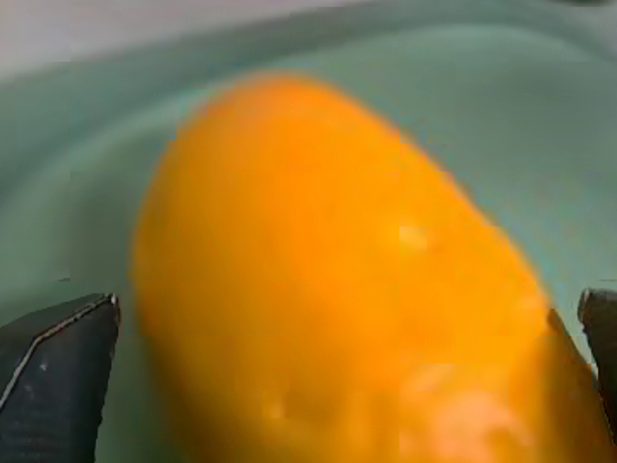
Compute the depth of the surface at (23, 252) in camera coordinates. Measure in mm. around 127 millimeters
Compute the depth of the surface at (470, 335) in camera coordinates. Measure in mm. around 83 millimeters
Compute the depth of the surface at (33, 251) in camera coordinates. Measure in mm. around 127 millimeters
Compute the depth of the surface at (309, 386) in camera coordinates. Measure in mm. around 76 millimeters
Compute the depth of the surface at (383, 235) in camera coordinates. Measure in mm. around 87 millimeters
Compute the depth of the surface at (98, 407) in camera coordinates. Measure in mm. around 86 millimeters
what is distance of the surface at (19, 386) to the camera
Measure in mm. around 67 millimeters
